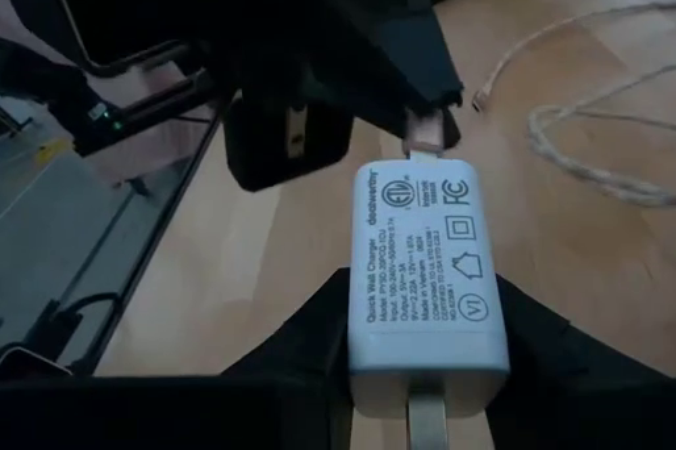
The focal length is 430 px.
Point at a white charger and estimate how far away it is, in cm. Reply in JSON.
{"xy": [428, 273], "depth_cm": 7.3}
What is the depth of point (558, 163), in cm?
24.1
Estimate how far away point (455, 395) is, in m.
0.07
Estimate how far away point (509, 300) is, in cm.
8.5
